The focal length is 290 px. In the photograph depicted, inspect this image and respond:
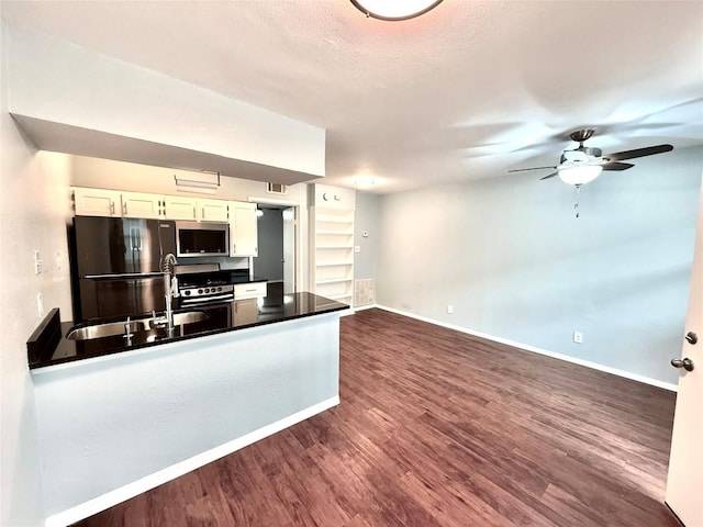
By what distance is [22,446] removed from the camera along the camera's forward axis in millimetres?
1208

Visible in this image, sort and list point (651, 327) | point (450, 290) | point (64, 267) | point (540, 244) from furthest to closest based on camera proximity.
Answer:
point (450, 290), point (540, 244), point (651, 327), point (64, 267)

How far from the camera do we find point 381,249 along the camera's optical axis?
618 centimetres

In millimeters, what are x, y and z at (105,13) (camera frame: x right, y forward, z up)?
(-1025, 1197, 1043)

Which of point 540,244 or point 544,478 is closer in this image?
point 544,478

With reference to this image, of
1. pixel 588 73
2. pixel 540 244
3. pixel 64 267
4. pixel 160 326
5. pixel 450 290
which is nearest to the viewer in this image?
pixel 588 73

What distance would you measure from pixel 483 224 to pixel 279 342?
143 inches

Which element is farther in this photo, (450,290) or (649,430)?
(450,290)

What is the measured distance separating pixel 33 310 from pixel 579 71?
10.5 ft

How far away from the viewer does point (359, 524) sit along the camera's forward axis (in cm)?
154

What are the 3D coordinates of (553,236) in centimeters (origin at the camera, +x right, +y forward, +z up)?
(264, 376, 35)

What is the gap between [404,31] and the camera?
1285 mm

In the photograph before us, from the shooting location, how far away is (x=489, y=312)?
4.45 metres

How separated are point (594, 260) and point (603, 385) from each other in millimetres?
1408

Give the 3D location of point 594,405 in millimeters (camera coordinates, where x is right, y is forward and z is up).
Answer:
(2287, 2695, -1337)

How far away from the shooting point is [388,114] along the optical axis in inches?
84.4

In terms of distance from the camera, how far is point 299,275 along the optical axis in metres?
5.04

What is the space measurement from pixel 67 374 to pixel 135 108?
4.88 ft

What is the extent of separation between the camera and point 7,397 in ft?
3.44

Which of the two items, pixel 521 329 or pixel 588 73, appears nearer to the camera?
pixel 588 73

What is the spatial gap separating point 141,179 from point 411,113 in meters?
3.37

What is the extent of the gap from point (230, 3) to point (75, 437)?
2.25 meters

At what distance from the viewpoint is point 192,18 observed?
47.8 inches
